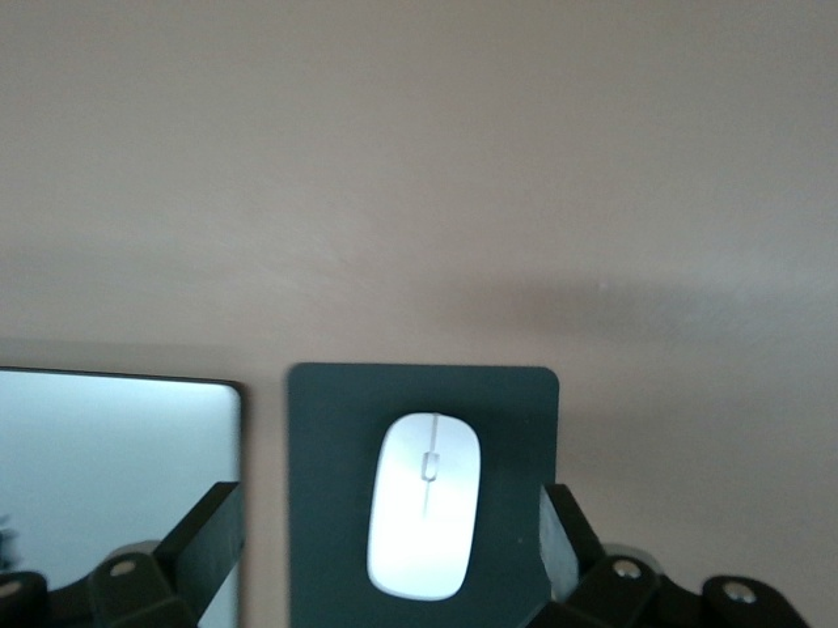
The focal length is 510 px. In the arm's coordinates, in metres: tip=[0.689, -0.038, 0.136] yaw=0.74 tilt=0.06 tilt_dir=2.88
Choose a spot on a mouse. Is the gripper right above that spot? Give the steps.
Mouse: at (426, 503)
Where the gripper would land: (412, 422)
Gap right in the picture ~ 0.007 m
Gap up in the picture ~ -0.046 m
Picture right, in the arm's axes = (cos(yaw), sin(yaw)) = (cos(0.74), sin(0.74)) = (0.738, 0.674)
Picture up, in the arm's axes = (-sin(yaw), cos(yaw)) = (-0.674, 0.738)
Move = gap right * picture right + gap up * picture up = 0.007 * (0.738, 0.674) + (-0.046) * (-0.674, 0.738) = (0.036, -0.029) m
Goal = tip + move = (0.689, -0.038) + (0.036, -0.029) = (0.725, -0.067) m
Distance to move = sqrt(0.036**2 + (-0.029)**2) = 0.046 m
Lined up (within 0.02 m)? 0.046 >= 0.02, so no
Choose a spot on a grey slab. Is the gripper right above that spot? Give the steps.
Grey slab: at (119, 458)
Where the gripper would land: (412, 422)
Gap right in the picture ~ -0.177 m
Gap up in the picture ~ -0.023 m
Picture right, in the arm's axes = (cos(yaw), sin(yaw)) = (cos(0.74), sin(0.74)) = (0.738, 0.674)
Picture up, in the arm's axes = (-sin(yaw), cos(yaw)) = (-0.674, 0.738)
Move = gap right * picture right + gap up * picture up = -0.177 * (0.738, 0.674) + (-0.023) * (-0.674, 0.738) = (-0.115, -0.136) m
Goal = tip + move = (0.689, -0.038) + (-0.115, -0.136) = (0.574, -0.174) m
Distance to move = sqrt((-0.115)**2 + (-0.136)**2) = 0.178 m
Lined up (within 0.02 m)? 0.178 >= 0.02, so no
